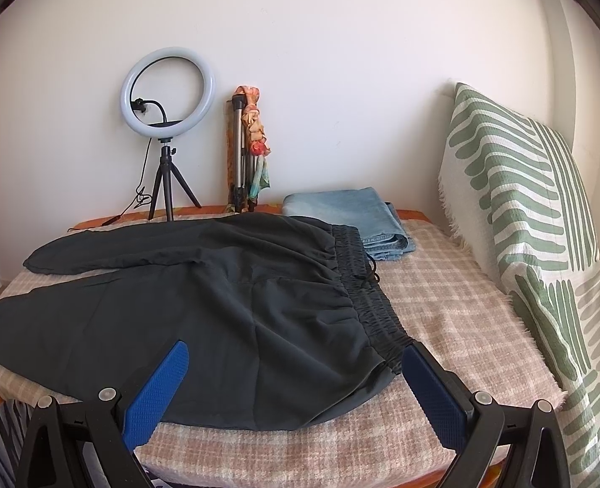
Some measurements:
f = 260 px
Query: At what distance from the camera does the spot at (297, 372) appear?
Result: 25.9cm
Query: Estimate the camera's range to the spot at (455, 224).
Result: 57.3cm
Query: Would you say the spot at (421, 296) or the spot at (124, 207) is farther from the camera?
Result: the spot at (124, 207)
